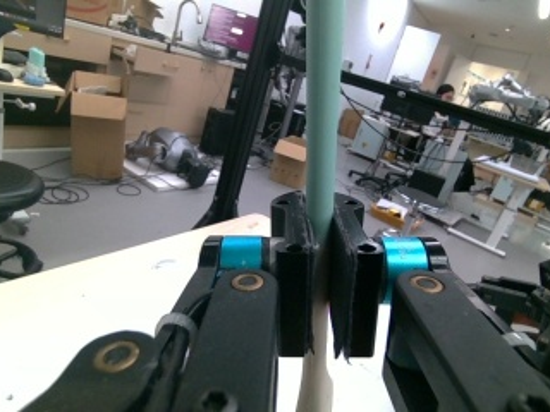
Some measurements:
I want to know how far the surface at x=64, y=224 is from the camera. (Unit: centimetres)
Roughly 172.7 centimetres.
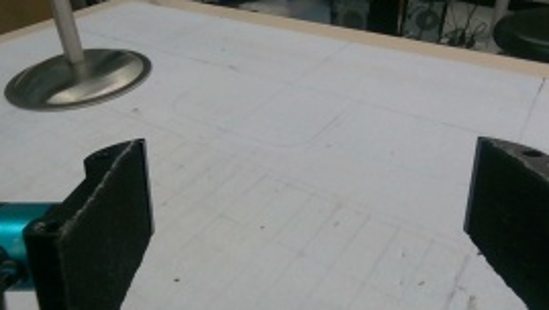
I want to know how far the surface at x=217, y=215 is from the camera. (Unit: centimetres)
Roughly 27.9 centimetres.
